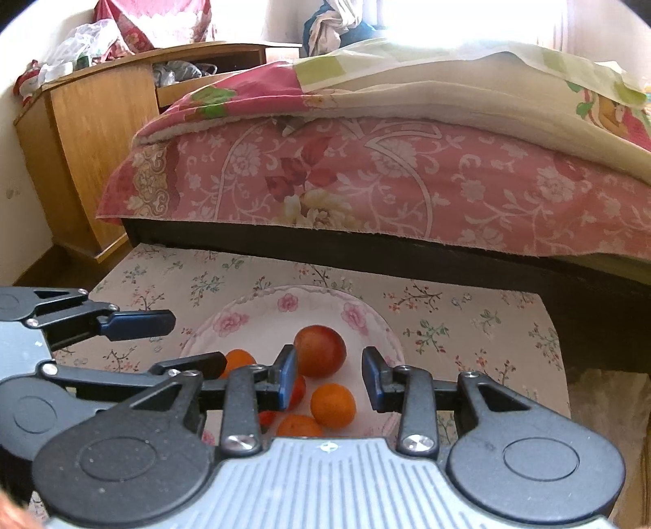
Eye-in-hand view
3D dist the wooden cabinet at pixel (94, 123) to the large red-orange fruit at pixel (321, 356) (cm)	83
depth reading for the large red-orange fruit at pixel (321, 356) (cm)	22
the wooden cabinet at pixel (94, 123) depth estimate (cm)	53
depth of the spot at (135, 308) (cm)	32
